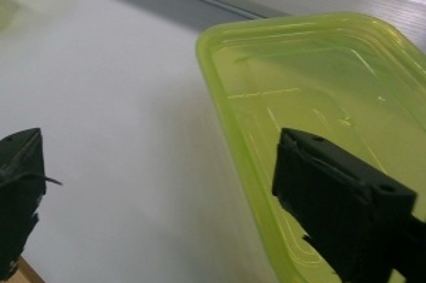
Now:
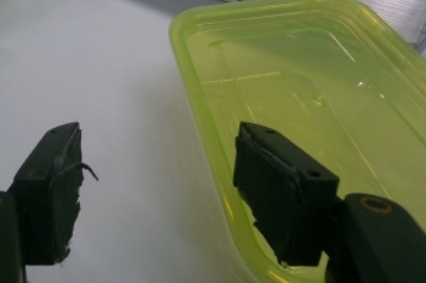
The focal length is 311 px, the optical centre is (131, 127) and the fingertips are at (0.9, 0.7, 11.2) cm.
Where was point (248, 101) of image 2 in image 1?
[273, 115]
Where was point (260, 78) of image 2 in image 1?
[282, 94]
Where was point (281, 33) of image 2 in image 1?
[305, 51]
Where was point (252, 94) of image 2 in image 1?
[276, 109]
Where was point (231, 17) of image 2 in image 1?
[256, 34]
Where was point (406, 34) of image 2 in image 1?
out of view
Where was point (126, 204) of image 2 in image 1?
[139, 213]
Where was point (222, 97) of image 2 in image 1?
[248, 111]
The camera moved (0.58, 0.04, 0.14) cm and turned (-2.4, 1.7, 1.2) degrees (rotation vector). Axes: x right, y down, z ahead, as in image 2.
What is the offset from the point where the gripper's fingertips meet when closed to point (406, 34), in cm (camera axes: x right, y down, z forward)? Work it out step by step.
Match in image 1: out of view, so can't triangulate
Depth by eye ≈ 20.5 cm
Right of the camera ≈ 18.3 cm
Down from the camera ≈ -6.2 cm
From the fingertips = (right, down, depth) − fingertips = (18.3, -6.2, 20.5) − (0.9, 0.7, 11.2) = (17.4, -6.9, 9.3) cm
Would closing now pinch that exact spot? no
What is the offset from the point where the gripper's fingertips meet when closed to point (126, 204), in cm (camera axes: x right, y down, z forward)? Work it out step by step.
Match in image 1: (139, 213)
Lens distortion: small
Without the rotation = (139, 213) rotated by (2.4, -1.7, -1.2) degrees = (131, 199)
Shift in x = 131 − 126 = 5 px, too small to triangulate
Depth by eye ≈ 16.6 cm
Right of the camera = (x − centre x) × depth ÷ focal length = (126 − 131) × 16.6 ÷ 311 = -0.3 cm
Down from the camera = (y − centre y) × depth ÷ focal length = (204 − 127) × 16.6 ÷ 311 = 4.1 cm
From the fingertips = (right, down, depth) − fingertips = (-0.3, 4.1, 16.6) − (0.9, 0.7, 11.2) = (-1.2, 3.4, 5.4) cm
Would closing now pinch that exact spot? no
